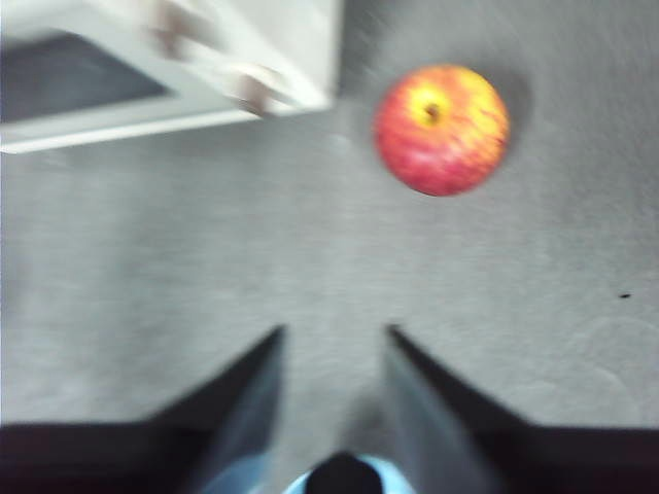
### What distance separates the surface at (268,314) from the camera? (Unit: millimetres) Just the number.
350

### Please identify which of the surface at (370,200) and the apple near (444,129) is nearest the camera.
apple near (444,129)

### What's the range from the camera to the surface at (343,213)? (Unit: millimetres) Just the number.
337

